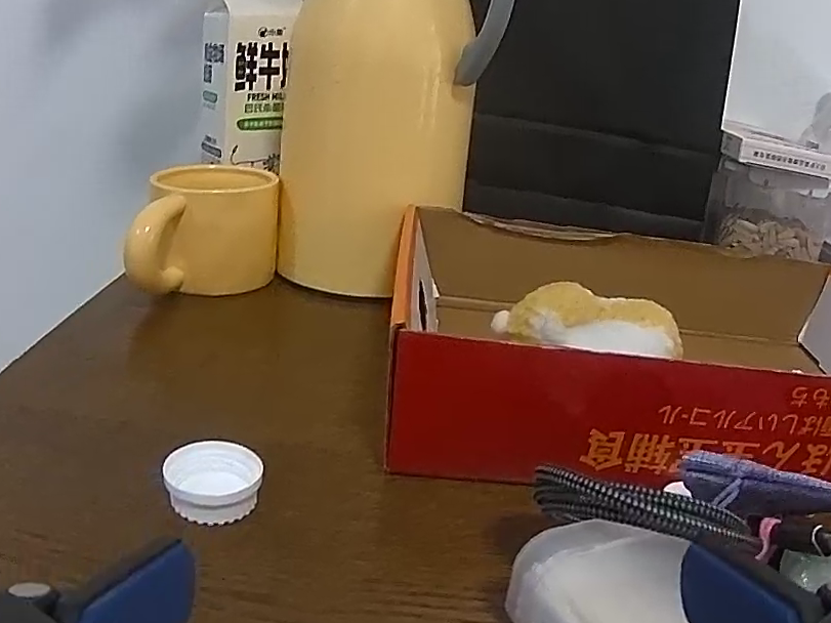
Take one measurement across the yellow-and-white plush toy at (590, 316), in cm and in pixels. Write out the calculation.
Physical size ≈ 9.5 cm
Edges: (513, 307), (678, 328)
Size in the image = √((678 − 513)² + (328 − 307)²) = 166 px
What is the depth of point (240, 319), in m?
0.49
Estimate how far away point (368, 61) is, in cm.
48.0
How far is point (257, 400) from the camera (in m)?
0.39
